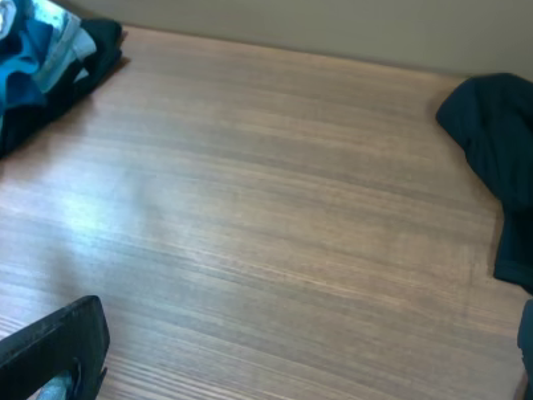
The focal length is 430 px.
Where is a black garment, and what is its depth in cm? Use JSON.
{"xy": [27, 118], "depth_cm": 62.3}
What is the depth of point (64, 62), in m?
0.654
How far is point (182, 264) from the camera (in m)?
0.532
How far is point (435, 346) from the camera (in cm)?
47.6
